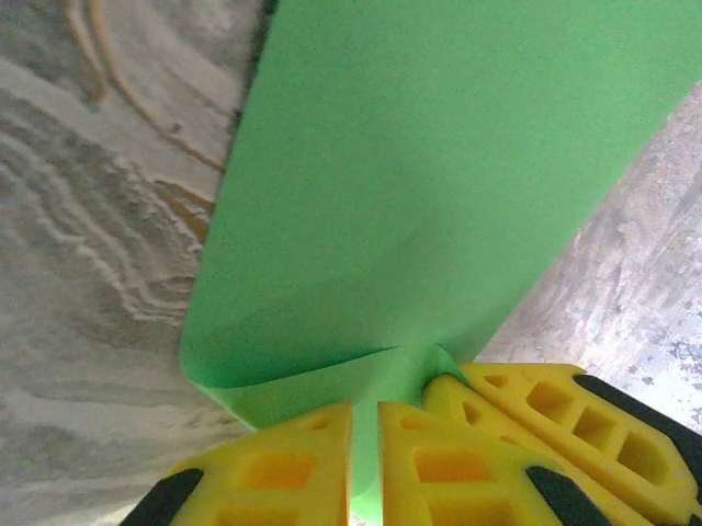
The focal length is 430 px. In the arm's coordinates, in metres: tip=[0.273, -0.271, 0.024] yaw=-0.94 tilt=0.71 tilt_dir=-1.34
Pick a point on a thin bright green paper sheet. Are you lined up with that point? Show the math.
Thin bright green paper sheet: at (428, 147)
Going straight down, the gripper lands at: (340, 399)
Gap right in the picture: about 0.020 m
Gap up in the picture: about 0.055 m
Picture right, in the arm's axes = (cos(yaw), sin(yaw)) = (cos(-0.94), sin(-0.94)) = (0.590, -0.808)
Picture up, in the arm's axes = (-sin(yaw), cos(yaw)) = (0.808, 0.590)
Move = gap right * picture right + gap up * picture up = 0.020 * (0.590, -0.808) + 0.055 * (0.808, 0.590) = (0.056, 0.016) m
Goal = tip + move = (0.273, -0.271) + (0.056, 0.016) = (0.329, -0.255) m
Distance to move = sqrt(0.056^2 + 0.016^2) = 0.058 m
Lined up (within 0.02 m)? 0.058 >= 0.02, so no
